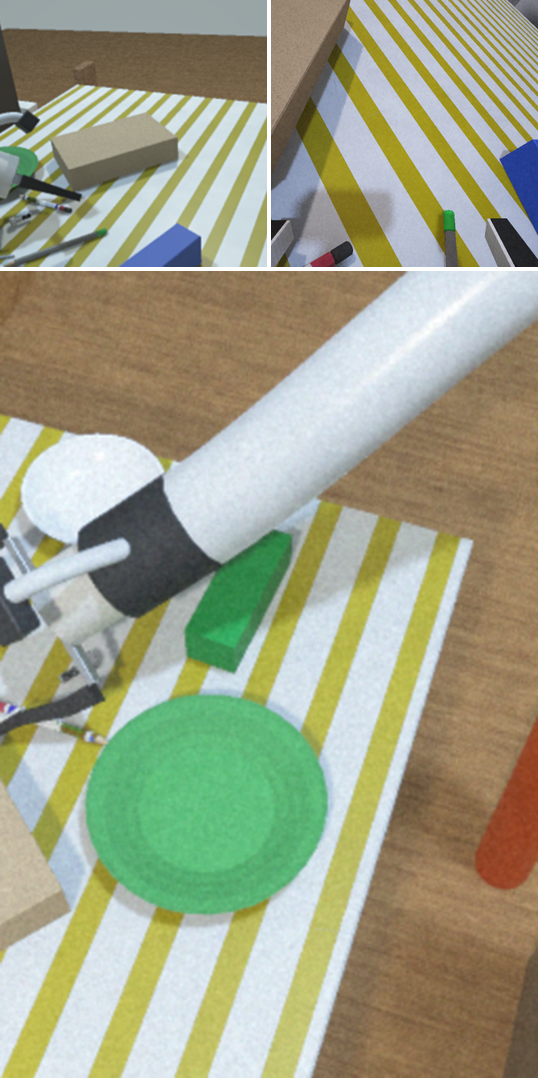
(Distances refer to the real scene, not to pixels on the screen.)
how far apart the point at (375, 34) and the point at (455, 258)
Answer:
0.249 metres.
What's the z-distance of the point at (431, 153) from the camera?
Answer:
0.194 metres.
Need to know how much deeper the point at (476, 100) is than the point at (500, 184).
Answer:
0.071 metres.
